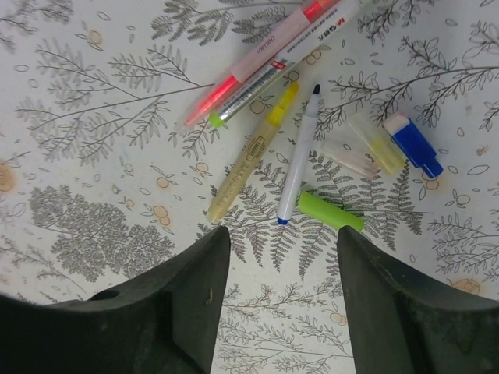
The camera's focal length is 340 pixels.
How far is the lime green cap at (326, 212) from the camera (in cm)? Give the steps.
Actual span ≈ 4.2 cm
Endpoints: (298, 200), (361, 229)
Span in the image = √((361 - 298)² + (229 - 200)²) = 69 px
Depth = focal length × actual span / span in the image = 340 × 4.2 / 69 = 20.7 cm
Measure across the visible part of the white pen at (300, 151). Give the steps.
Actual span ≈ 8.6 cm
Endpoints: (282, 223), (318, 85)
Span in the image = √((318 - 282)² + (223 - 85)²) = 143 px
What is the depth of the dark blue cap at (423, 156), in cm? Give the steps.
Actual span ≈ 3.4 cm
Endpoints: (400, 127), (438, 175)
Span in the image = √((438 - 400)² + (175 - 127)²) = 61 px
Depth = focal length × actual span / span in the image = 340 × 3.4 / 61 = 19.0 cm
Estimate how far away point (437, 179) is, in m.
0.190
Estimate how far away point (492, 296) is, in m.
0.212
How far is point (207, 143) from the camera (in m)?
0.213
